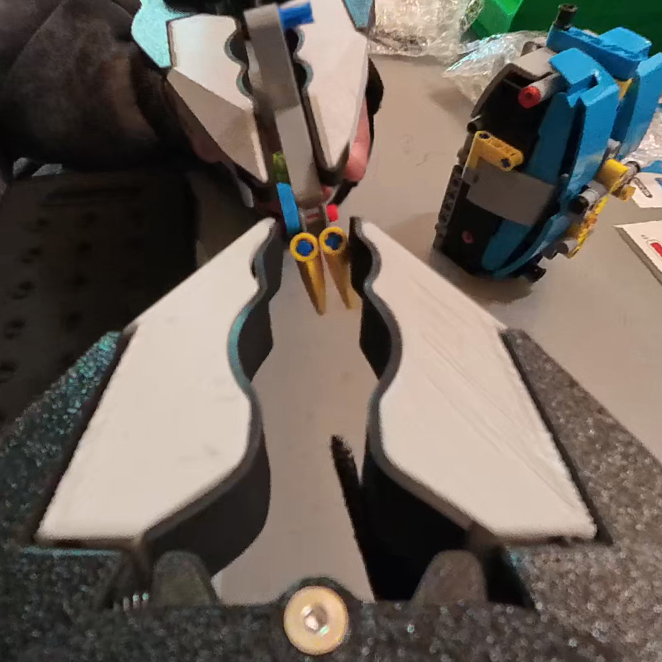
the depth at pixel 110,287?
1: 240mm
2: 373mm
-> 1
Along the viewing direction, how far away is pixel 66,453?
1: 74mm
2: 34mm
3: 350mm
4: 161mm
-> 1
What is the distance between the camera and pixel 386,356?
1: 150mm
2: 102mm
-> 2
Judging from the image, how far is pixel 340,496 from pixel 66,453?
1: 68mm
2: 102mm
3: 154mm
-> 3
